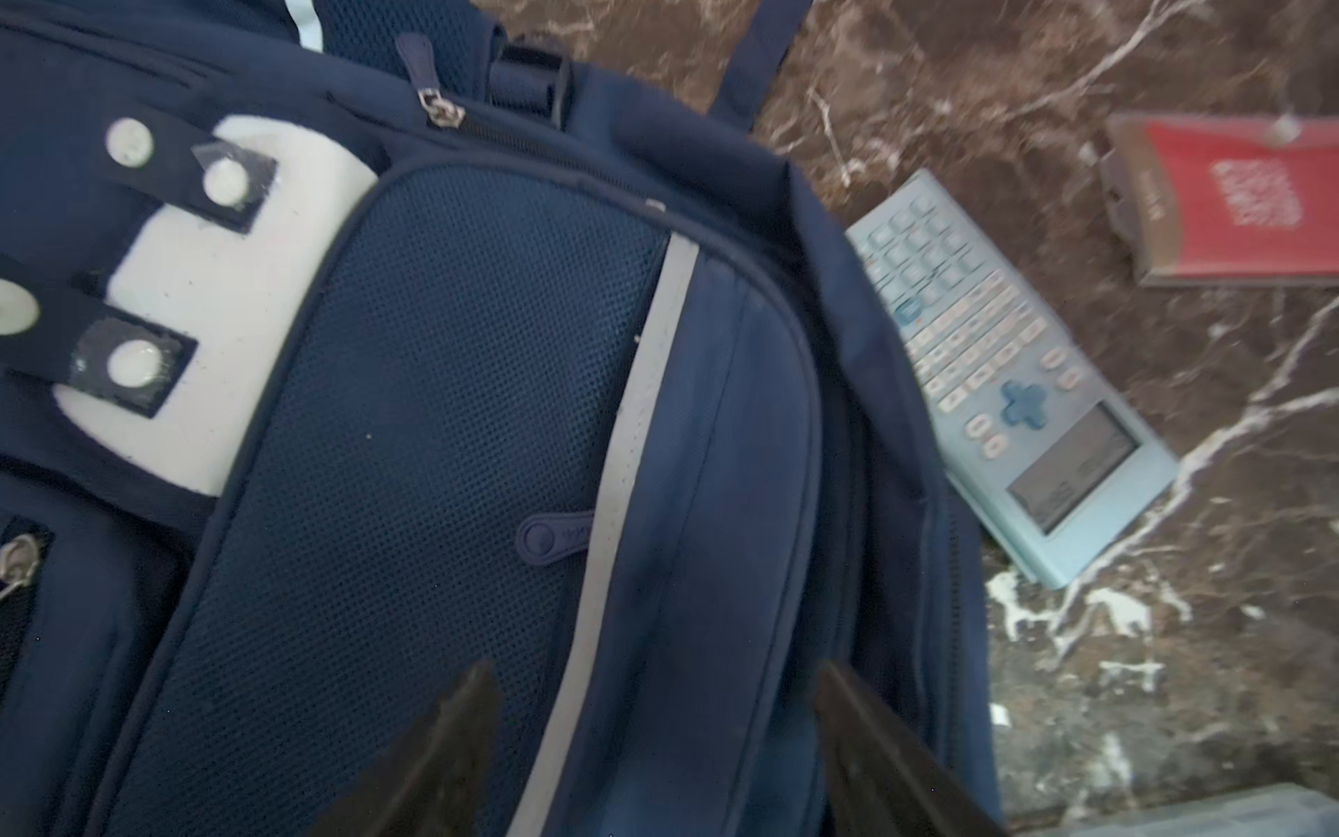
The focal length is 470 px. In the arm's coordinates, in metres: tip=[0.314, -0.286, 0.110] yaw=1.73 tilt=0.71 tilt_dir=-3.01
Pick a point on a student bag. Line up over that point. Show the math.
Student bag: pixel (434, 434)
Going straight down, the gripper lands at: (645, 658)
Offset right in the picture: about -0.061 m
Offset up in the picture: about 0.055 m
Picture right, in the arm's axes = (cos(yaw), sin(yaw)) = (cos(1.73), sin(1.73)) = (-0.159, 0.987)
Picture up, in the arm's axes = (-sin(yaw), cos(yaw)) = (-0.987, -0.159)
Move = offset right * picture right + offset up * picture up = -0.061 * (-0.159, 0.987) + 0.055 * (-0.987, -0.159) = (-0.045, -0.069) m
Target = tip + move = (0.314, -0.286) + (-0.045, -0.069) = (0.269, -0.355) m
Length of the move = sqrt((-0.045)^2 + (-0.069)^2) = 0.082 m
Already lined up (within 0.02 m)? 0.082 >= 0.02, so no
